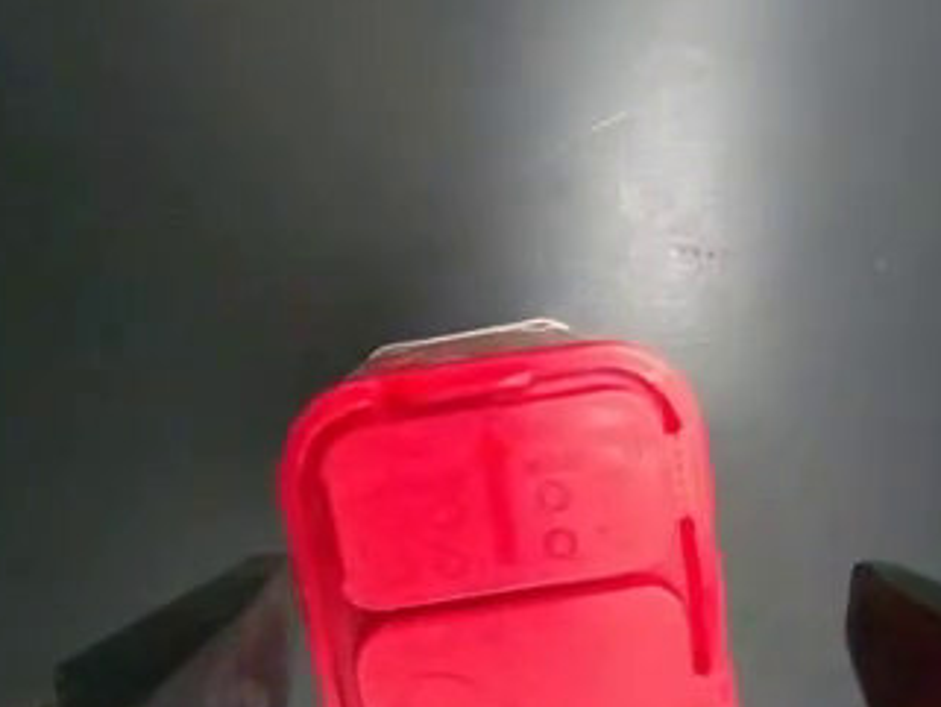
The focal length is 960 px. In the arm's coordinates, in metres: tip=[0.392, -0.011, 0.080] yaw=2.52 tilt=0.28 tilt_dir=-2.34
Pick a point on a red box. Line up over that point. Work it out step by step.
Red box: pixel (511, 661)
Spot straight below the gripper: (583, 599)
Gap right in the image ≈ -0.009 m
Gap up in the image ≈ -0.005 m
Image right, in the arm's axes = (cos(yaw), sin(yaw)) = (cos(2.52), sin(2.52)) = (-0.813, 0.582)
Image up, in the arm's axes = (-sin(yaw), cos(yaw)) = (-0.582, -0.813)
Move = gap right × image right + gap up × image up = -0.009 × (-0.813, 0.582) + (-0.005) × (-0.582, -0.813) = (0.010, -0.001) m
Target = tip + move = (0.392, -0.011) + (0.010, -0.001) = (0.402, -0.012) m
Distance to move = √(0.010² + (-0.001)²) = 0.010 m
Lined up before moving (within 0.02 m)? 0.010 < 0.02, so yes
